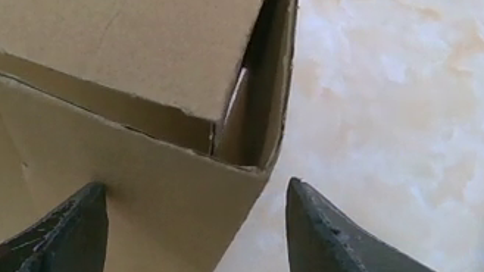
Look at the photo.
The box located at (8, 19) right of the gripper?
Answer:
No
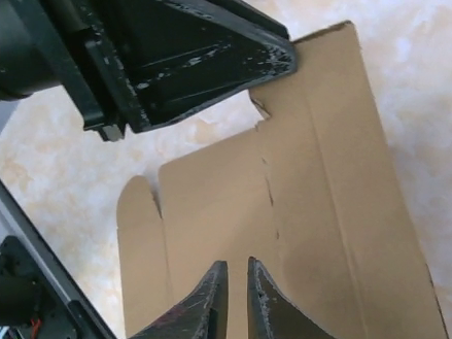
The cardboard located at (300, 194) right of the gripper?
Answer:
Yes
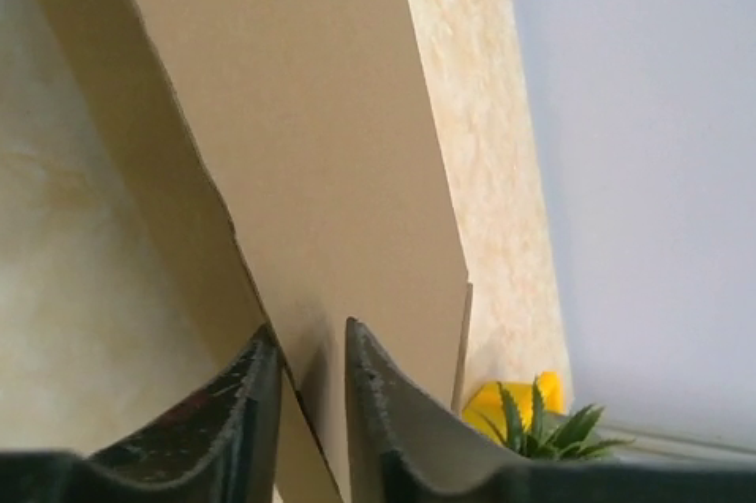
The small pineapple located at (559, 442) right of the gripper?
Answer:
Yes
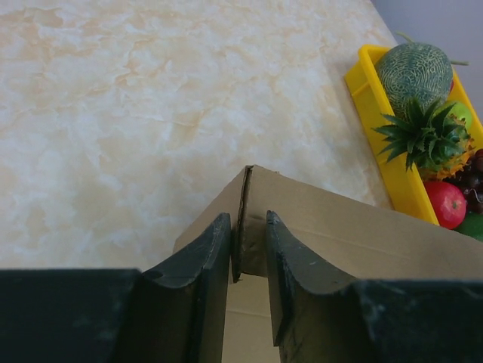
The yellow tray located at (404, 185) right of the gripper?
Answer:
Yes
